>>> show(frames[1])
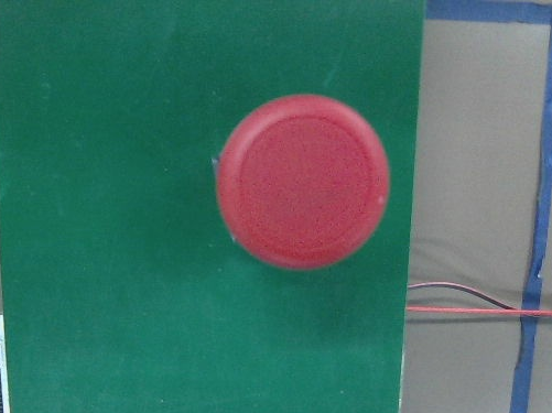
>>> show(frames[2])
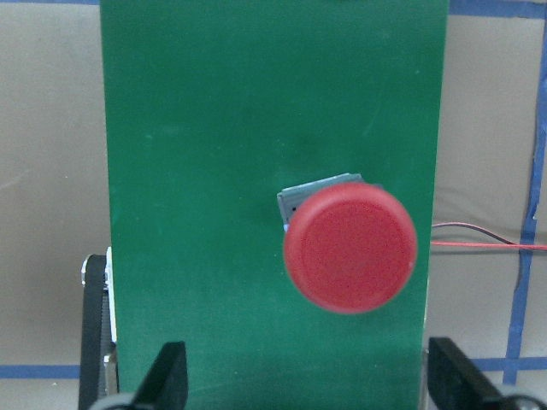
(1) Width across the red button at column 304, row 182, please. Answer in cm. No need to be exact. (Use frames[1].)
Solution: 6 centimetres
